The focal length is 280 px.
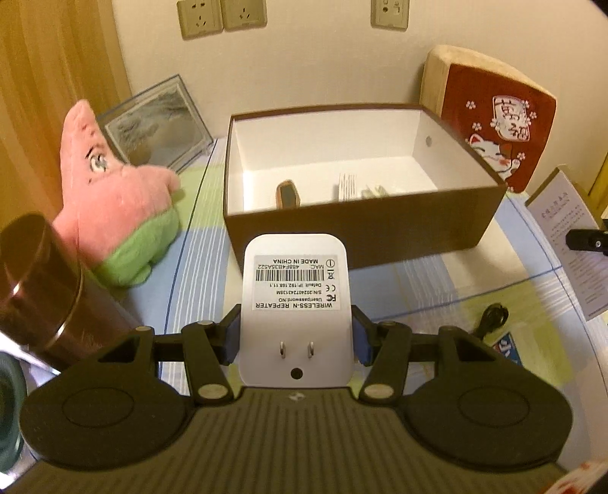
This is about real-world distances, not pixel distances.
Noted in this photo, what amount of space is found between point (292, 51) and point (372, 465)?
61.3cm

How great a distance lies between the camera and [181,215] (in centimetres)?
43.3

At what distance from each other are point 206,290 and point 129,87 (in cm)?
47.0

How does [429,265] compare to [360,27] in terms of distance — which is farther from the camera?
[360,27]

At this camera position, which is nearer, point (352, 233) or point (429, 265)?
point (352, 233)

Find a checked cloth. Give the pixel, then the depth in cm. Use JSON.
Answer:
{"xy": [437, 281], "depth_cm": 33.4}

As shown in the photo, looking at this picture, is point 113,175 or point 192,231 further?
point 192,231

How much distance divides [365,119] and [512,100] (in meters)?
0.273

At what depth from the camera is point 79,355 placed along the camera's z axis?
7.07 inches

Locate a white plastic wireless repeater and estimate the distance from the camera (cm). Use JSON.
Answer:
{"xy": [295, 304], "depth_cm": 13.5}

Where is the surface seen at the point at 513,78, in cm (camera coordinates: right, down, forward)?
(35.3, -26.6, 30.0)

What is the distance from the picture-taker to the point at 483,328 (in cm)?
27.0

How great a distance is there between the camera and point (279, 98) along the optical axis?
555 millimetres

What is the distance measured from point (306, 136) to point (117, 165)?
0.304 meters

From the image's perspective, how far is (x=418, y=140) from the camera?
481 mm

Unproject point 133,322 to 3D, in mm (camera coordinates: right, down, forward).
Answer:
(-185, 91, 275)

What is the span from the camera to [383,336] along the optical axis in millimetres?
100

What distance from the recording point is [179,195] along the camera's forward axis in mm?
467

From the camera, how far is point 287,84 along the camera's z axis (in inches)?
20.97

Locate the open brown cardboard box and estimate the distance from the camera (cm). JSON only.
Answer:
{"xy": [380, 232], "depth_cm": 30.1}
